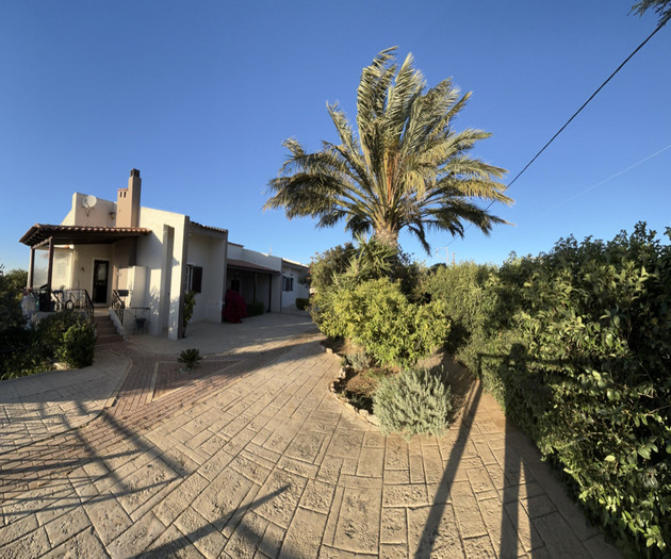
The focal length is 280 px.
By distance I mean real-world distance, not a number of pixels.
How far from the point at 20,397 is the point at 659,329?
28.3 feet

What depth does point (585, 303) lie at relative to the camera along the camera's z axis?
2.48 meters

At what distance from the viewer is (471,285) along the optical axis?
17.1ft

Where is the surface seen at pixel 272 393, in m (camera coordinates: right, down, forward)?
(-1.17, 2.10, 5.14)

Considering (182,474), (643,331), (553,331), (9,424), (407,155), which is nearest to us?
(643,331)

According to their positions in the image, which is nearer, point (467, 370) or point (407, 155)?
point (467, 370)

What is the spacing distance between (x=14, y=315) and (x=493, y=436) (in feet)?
36.6

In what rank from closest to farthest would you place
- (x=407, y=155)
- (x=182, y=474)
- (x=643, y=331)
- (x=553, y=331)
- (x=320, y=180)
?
(x=643, y=331)
(x=553, y=331)
(x=182, y=474)
(x=407, y=155)
(x=320, y=180)

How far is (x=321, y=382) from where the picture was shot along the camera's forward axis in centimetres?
564

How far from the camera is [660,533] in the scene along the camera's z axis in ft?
5.60

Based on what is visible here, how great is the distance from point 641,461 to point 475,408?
232 cm

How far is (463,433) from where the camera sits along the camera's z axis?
11.8ft

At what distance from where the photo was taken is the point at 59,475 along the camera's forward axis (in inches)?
121

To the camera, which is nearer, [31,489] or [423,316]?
[31,489]

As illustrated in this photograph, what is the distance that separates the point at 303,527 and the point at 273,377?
369cm

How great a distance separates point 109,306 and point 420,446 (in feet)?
51.7

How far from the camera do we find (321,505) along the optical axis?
2.64 meters

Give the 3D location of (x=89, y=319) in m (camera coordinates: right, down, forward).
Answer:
(-7.32, 1.21, 8.32)

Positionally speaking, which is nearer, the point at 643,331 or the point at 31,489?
the point at 643,331

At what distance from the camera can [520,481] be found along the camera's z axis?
8.96ft

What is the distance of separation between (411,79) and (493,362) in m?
7.15

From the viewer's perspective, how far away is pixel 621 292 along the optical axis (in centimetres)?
216

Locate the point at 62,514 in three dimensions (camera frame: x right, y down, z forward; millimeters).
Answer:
(-2503, 2157, 2559)
